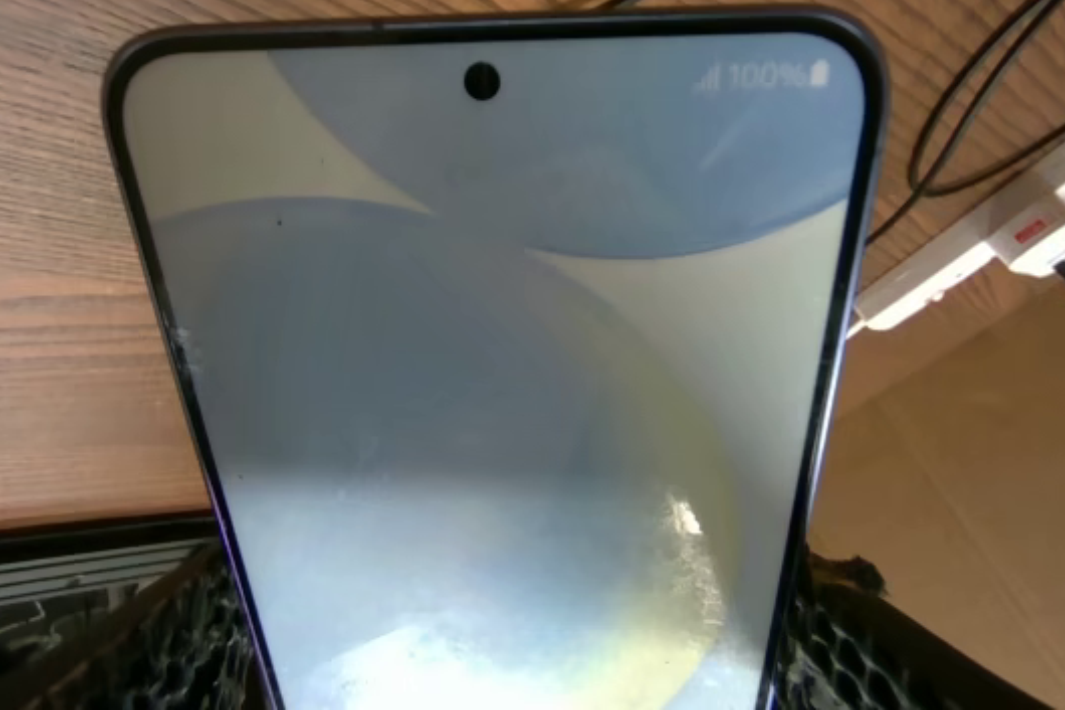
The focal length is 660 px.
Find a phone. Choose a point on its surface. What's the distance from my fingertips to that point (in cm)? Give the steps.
Where the fingertips would meet: at (519, 580), depth ≈ 9.5 cm
Phone: at (499, 224), depth ≈ 6.5 cm
Forward = object depth - fingertip depth = 6.5 - 9.5 = -3.0 cm
Right of the fingertips ≈ -0.2 cm
Down from the fingertips ≈ -4.6 cm
Straight-line distance = sqrt(forward^2 + right^2 + down^2) = sqrt((-3.0)^2 + (-0.2)^2 + (-4.6)^2) = 5.5 cm
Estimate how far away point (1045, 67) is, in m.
0.347
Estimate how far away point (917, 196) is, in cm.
41.6
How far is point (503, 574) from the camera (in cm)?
8.6
